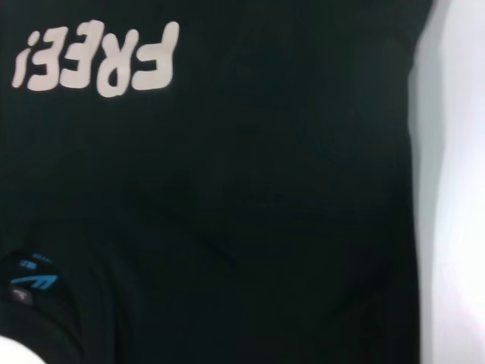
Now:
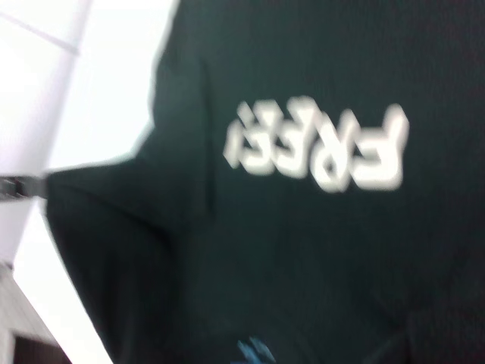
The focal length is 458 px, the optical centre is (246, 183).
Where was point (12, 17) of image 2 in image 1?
out of view
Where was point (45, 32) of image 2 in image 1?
out of view
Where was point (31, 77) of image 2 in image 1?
out of view
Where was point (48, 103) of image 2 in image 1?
out of view
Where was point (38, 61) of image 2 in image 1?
out of view
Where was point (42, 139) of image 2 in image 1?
out of view
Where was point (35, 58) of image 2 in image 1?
out of view
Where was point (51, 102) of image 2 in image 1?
out of view
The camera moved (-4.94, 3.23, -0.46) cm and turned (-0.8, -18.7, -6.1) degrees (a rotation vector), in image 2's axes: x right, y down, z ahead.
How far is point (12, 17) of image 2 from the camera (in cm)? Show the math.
Match in image 1: out of view, so can't triangulate
Depth ≈ 69.1 cm
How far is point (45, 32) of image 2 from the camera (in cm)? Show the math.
Match in image 1: out of view, so can't triangulate
Depth ≈ 72.8 cm
